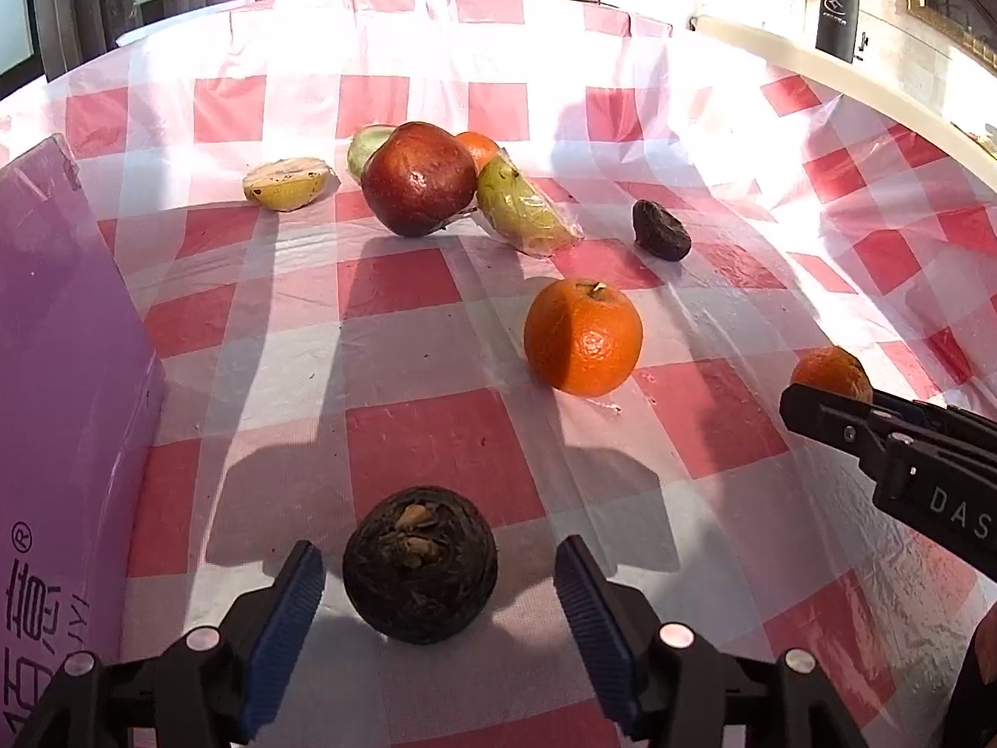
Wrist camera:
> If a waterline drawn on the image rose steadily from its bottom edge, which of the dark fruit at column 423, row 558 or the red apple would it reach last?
the red apple
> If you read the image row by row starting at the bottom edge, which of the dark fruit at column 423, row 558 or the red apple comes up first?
the dark fruit
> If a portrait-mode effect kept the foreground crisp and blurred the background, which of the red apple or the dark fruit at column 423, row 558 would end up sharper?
the dark fruit
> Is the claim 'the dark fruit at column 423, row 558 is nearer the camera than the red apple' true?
yes
